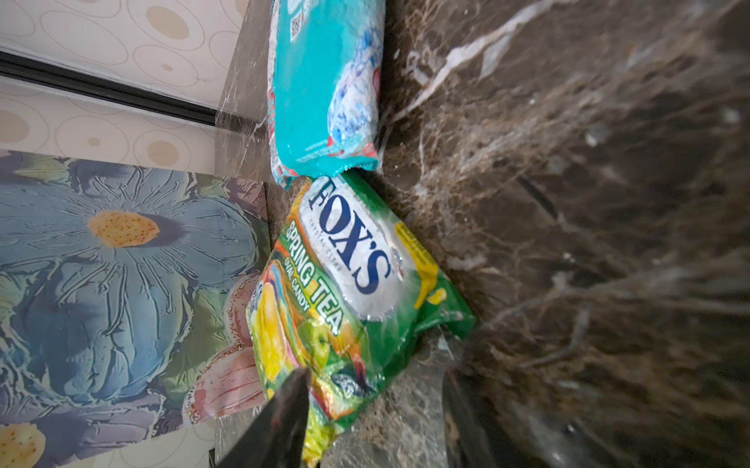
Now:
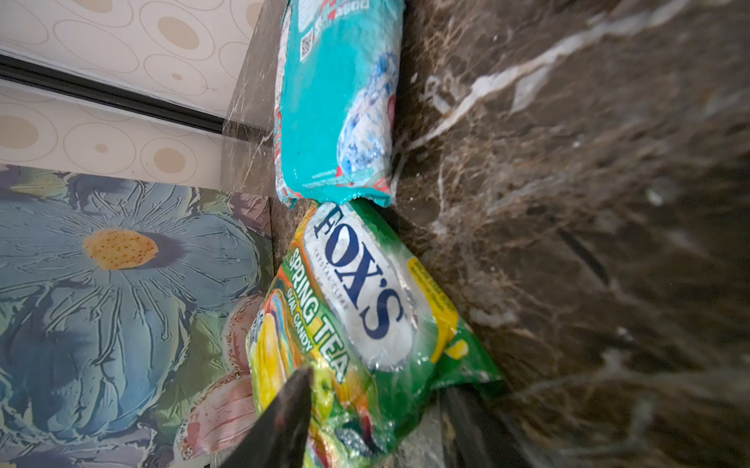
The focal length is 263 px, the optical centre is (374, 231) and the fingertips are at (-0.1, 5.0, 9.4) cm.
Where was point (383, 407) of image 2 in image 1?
[373, 352]
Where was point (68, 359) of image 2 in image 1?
[80, 329]
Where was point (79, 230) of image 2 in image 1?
[83, 211]
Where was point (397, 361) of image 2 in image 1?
[386, 311]
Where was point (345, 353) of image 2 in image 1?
[339, 309]
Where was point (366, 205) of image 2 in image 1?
[356, 177]
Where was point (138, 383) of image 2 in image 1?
[146, 353]
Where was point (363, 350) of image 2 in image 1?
[356, 304]
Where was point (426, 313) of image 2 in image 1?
[411, 268]
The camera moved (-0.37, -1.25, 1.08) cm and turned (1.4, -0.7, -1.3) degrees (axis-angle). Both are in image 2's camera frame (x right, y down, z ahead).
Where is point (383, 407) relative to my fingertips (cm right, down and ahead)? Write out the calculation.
Same point in image 1: (373, 352)
Lens distortion: small
With the camera's turn undone = (373, 352) rotated by (-1.4, 0.7, 1.3) degrees = (373, 360)
Shift in y = 360 - 407 = -47 px
Pixels from centre = 360 - 231 = 129 px
Depth = (focal length × move down - pixels from centre × move ahead) / shift = (263 × (-1.25) - 129 × 1.08) / (-47) = (-328.75 - 139.32) / (-47) = -468.07 / (-47) = 10.0 cm
Right of the camera ≈ 0.3 cm
Down from the camera ≈ 6.3 cm
Offset = (right, down, depth) - fingertips = (0.3, 6.3, 10.0) - (-0.1, 5.0, 9.4) = (0.4, 1.3, 0.6) cm
Would closing now pinch that exact spot? maybe
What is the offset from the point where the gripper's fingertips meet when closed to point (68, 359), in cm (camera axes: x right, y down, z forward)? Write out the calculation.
Same point in image 1: (80, 329)
Lens distortion: small
With the camera's turn undone = (80, 329) rotated by (-1.4, 0.7, 1.3) degrees = (82, 328)
Shift in y = 328 - 359 = -31 px
Pixels from centre = 328 - 231 = 97 px
Depth = (focal length × move down - pixels from centre × move ahead) / shift = (263 × (-1.25) - 97 × 1.08) / (-31) = (-328.75 - 104.76) / (-31) = -433.51 / (-31) = 14.0 cm
Right of the camera ≈ -16.4 cm
Down from the camera ≈ 6.4 cm
Offset = (right, down, depth) - fingertips = (-16.4, 6.4, 14.0) - (-0.1, 5.0, 9.4) = (-16.3, 1.4, 4.6) cm
Would closing now pinch that exact spot? no
